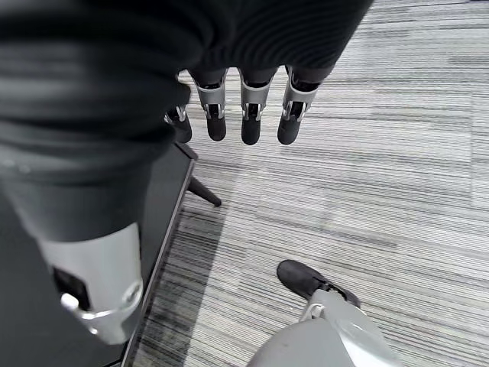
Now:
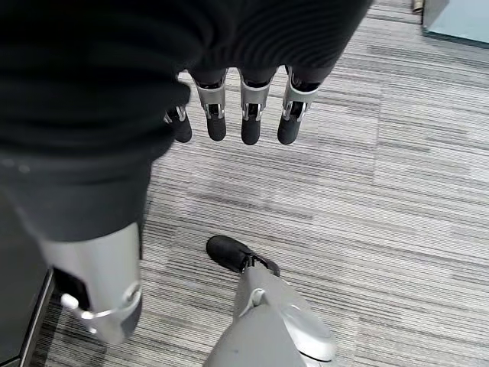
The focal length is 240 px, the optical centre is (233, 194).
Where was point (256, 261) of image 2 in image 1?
[332, 290]
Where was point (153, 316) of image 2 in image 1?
[226, 337]
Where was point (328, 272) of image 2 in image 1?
[420, 309]
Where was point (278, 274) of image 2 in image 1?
[358, 307]
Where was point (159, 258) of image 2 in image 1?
[230, 279]
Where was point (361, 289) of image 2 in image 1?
[464, 332]
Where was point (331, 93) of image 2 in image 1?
[409, 110]
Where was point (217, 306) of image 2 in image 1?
hidden
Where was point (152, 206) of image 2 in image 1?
[223, 228]
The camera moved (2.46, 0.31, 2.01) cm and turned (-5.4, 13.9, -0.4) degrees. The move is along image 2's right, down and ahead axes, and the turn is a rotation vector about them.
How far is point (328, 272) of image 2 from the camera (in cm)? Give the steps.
Same point in image 1: (420, 309)
Lens distortion: small
Without the rotation = (420, 309) rotated by (5.4, -13.9, 0.4) degrees = (335, 270)
Parallax in x = 335 - 328 = 7 px, too small to triangulate
Estimated depth ≈ 56.1 cm
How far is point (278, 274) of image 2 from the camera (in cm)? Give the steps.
Same point in image 1: (358, 307)
Lens distortion: small
Without the rotation = (358, 307) rotated by (5.4, -13.9, 0.4) degrees = (287, 273)
Parallax in x = 287 - 278 = 9 px, too small to triangulate
Estimated depth ≈ 55.2 cm
